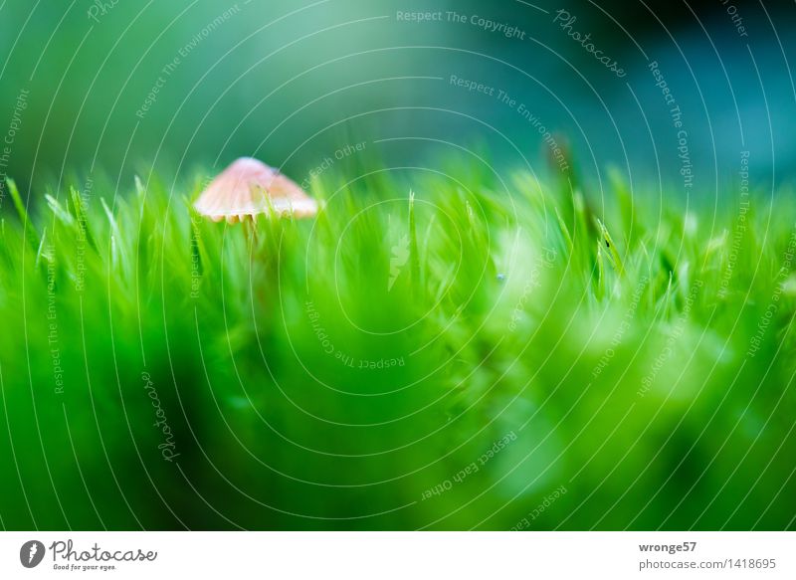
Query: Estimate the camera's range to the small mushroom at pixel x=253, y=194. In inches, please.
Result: 4.1 inches.
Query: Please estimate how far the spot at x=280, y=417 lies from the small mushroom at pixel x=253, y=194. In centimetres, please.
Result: 2.3 centimetres.
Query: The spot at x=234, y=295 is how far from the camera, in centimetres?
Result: 9.7 centimetres.
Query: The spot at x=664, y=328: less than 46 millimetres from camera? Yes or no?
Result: No.
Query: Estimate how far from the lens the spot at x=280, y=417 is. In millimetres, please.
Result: 98 millimetres.
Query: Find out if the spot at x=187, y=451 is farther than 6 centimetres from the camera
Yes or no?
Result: Yes.
